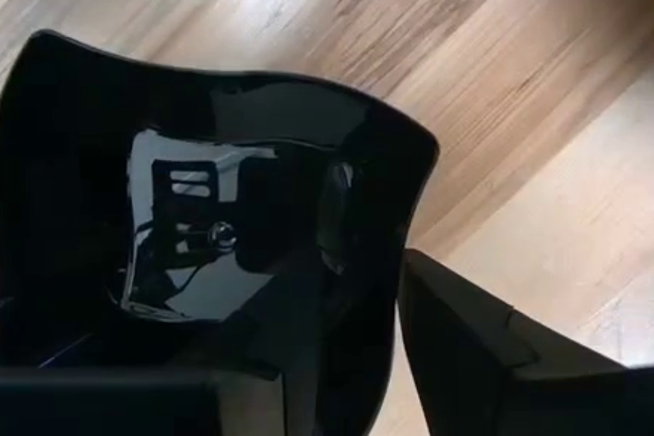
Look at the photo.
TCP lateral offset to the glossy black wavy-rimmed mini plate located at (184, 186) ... 0.045 m to the left
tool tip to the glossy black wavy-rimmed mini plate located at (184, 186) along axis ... 0.021 m
